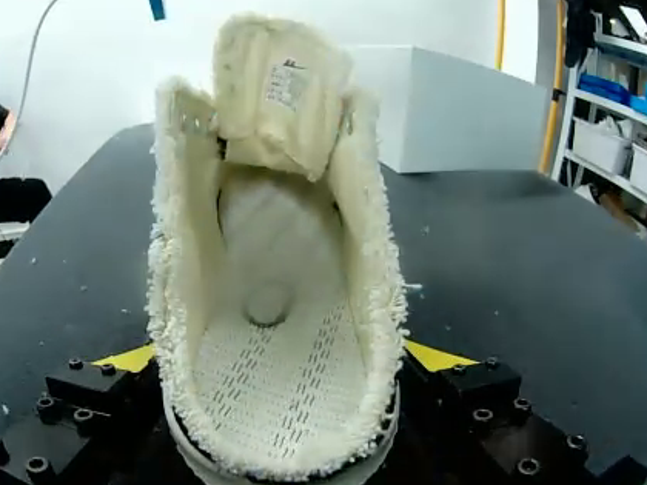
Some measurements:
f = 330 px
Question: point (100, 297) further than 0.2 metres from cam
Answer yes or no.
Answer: No.

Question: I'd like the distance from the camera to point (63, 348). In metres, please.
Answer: Approx. 0.108 metres.

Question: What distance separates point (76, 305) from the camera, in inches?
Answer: Approx. 5.2 inches.

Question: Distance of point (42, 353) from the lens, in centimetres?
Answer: Approx. 10.2 centimetres.

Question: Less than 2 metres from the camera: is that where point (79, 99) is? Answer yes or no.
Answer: Yes.

